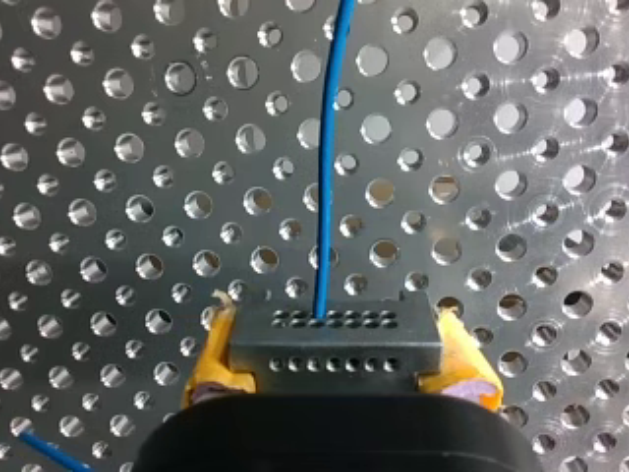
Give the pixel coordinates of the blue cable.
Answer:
[329,156]

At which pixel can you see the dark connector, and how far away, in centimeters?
(335, 345), 11.9 centimeters

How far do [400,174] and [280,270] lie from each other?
0.167ft

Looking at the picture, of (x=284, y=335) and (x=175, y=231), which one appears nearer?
(x=284, y=335)

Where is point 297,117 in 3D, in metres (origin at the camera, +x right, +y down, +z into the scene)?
(-0.005, -0.037, 0.186)

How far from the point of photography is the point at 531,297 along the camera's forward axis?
0.191m

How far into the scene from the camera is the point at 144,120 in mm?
192

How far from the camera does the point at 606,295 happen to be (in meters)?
0.188

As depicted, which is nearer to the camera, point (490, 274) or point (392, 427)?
point (392, 427)

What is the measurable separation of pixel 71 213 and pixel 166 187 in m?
0.035

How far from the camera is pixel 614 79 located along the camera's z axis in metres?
0.175

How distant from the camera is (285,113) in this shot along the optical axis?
0.610 ft

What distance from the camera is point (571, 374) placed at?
0.640ft

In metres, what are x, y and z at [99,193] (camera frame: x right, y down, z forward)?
(-0.072, -0.014, 0.199)

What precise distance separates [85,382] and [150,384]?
2.4cm

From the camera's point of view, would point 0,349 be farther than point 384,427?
Yes

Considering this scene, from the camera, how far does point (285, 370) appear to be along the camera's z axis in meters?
0.121

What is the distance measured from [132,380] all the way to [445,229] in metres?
0.123

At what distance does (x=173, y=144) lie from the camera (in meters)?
0.193
